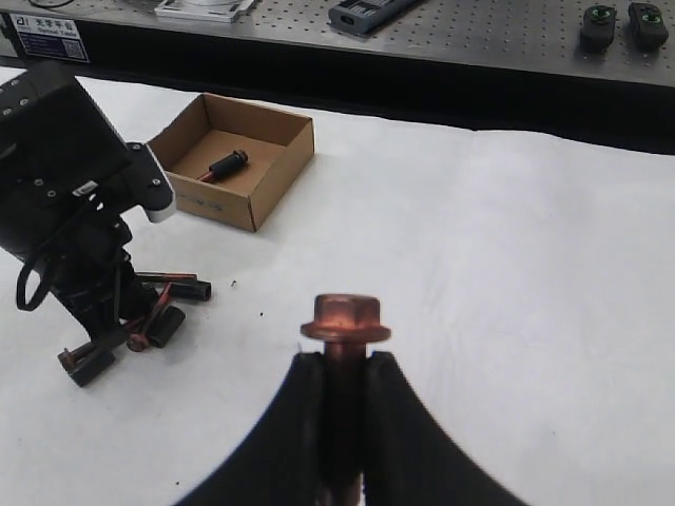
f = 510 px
<question>From the viewpoint of someone looking out from the camera, is the white cloth @ (514,252) on their right or left?</question>
<answer>right</answer>
<question>If the wrist turned the camera away from the cardboard box @ (216,125), would it be turning right or left?</question>
<answer>right</answer>
